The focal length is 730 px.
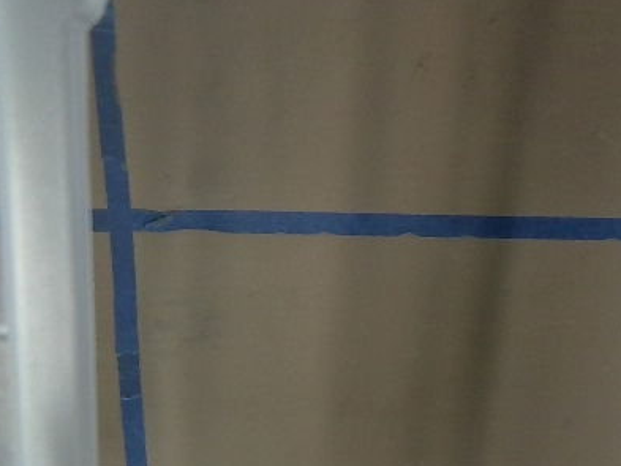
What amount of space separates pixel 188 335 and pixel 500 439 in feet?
0.500

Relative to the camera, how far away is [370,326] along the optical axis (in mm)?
323

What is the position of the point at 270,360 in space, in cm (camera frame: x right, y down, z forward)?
(-1.8, 5.8, 32.9)

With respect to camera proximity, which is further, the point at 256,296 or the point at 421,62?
the point at 256,296

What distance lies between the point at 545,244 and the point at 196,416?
175mm

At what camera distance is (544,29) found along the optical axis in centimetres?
28.6

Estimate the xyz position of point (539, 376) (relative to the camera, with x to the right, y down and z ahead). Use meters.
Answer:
(0.104, 0.065, 0.327)

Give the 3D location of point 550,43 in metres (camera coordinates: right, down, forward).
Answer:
(0.095, -0.075, 0.287)

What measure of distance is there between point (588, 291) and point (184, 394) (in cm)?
18.7

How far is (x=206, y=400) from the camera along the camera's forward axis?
13.22 inches

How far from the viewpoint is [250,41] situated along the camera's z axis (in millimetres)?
291

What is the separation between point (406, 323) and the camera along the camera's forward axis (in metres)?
0.322

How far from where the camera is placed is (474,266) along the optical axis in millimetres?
314

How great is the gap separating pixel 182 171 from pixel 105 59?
5.3cm

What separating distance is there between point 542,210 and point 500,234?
0.066 ft

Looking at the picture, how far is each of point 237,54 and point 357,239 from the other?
0.090 meters

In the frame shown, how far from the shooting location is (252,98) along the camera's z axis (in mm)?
297

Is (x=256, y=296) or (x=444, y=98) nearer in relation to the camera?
(x=444, y=98)

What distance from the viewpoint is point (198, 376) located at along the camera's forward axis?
1.091ft

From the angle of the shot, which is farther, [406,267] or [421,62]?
[406,267]

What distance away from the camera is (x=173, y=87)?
296mm
